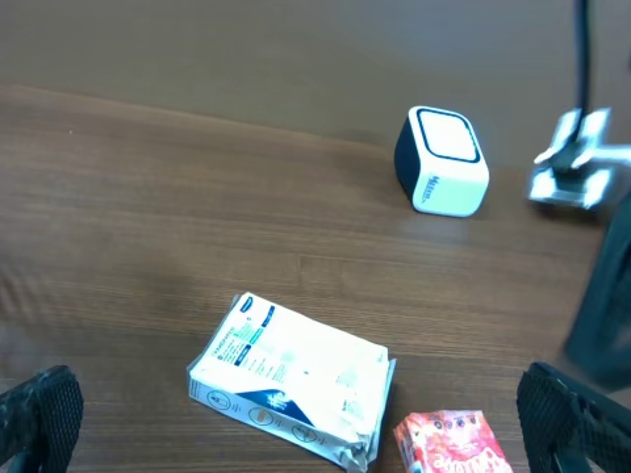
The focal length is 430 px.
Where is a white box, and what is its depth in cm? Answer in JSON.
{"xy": [293, 376], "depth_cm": 25.6}
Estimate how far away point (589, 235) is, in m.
0.557
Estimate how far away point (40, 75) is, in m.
0.548
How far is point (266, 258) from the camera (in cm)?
38.0
